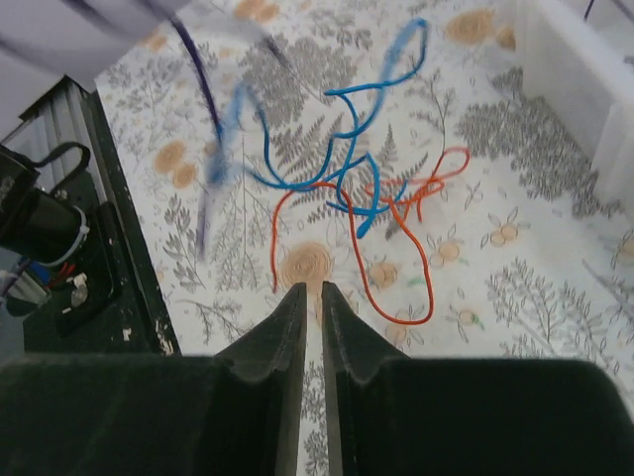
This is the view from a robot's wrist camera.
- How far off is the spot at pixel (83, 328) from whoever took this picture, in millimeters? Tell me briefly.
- The range from the camera to the spot at pixel (83, 328) is 346 millimeters.
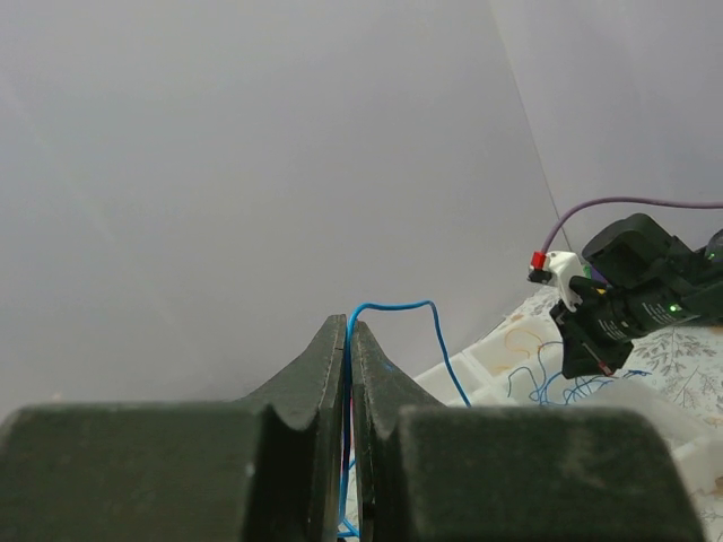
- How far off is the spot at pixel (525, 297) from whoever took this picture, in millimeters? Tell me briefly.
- The range from the camera to the spot at pixel (525, 297) is 1018 millimeters.
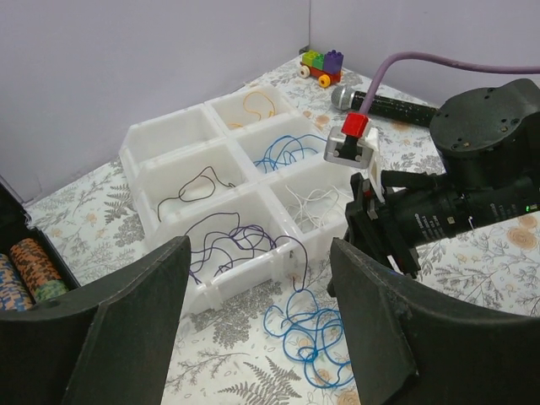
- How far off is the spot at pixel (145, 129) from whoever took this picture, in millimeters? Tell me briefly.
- The range from the camera to the spot at pixel (145, 129) is 602 millimeters.
